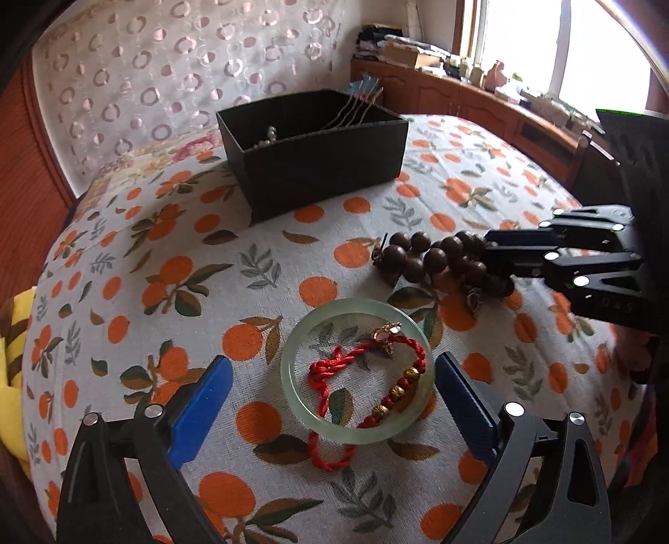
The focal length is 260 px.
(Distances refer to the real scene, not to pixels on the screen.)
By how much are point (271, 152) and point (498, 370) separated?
17.9 centimetres

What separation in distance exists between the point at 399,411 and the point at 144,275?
0.596ft

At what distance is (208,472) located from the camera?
84 mm

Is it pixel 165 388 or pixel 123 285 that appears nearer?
pixel 165 388

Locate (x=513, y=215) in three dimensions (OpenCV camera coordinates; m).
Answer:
(0.167, -0.065, 0.192)

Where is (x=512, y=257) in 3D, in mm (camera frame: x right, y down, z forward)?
(105, -16, 125)

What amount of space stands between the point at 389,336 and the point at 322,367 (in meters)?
0.035

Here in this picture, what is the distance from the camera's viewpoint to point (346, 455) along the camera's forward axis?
0.300 ft

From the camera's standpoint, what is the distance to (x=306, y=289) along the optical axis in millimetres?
143

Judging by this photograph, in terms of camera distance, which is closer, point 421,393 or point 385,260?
point 421,393

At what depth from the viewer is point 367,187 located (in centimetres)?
20.0

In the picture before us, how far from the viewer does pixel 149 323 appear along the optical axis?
12.7 centimetres

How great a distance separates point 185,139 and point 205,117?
809 mm

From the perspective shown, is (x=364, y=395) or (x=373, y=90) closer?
(x=364, y=395)

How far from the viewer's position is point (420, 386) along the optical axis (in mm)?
105

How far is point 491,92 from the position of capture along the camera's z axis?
95.6 centimetres

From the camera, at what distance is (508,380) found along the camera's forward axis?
11.0 cm
